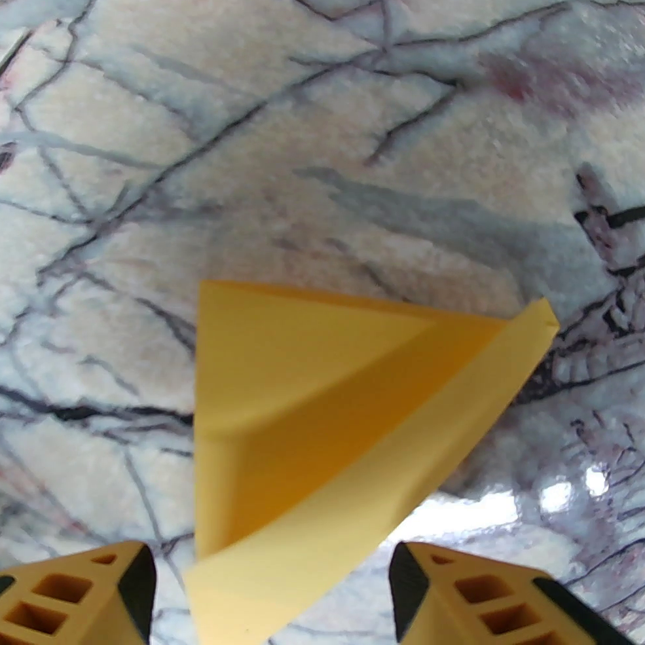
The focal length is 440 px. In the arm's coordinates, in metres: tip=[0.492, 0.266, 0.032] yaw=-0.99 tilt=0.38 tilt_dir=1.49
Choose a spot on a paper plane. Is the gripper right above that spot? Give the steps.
Paper plane: pixel (323, 433)
Going straight down, the gripper lands at: (309, 484)
Error right in the image ≈ 0.003 m
Error up in the image ≈ 0.015 m
Image right, in the arm's axes = (cos(yaw), sin(yaw)) = (cos(-0.99), sin(-0.99)) = (0.549, -0.836)
Image up, in the arm's axes = (-sin(yaw), cos(yaw)) = (0.836, 0.549)
Move = error right · image right + error up · image up = 0.003 · (0.549, -0.836) + 0.015 · (0.836, 0.549) = (0.014, 0.006) m
New position = tip + move = (0.492, 0.266) + (0.014, 0.006) = (0.506, 0.272) m
Distance to move = √(0.014² + 0.006²) = 0.015 m
Lined up (within 0.02 m)? 0.015 < 0.02, so yes
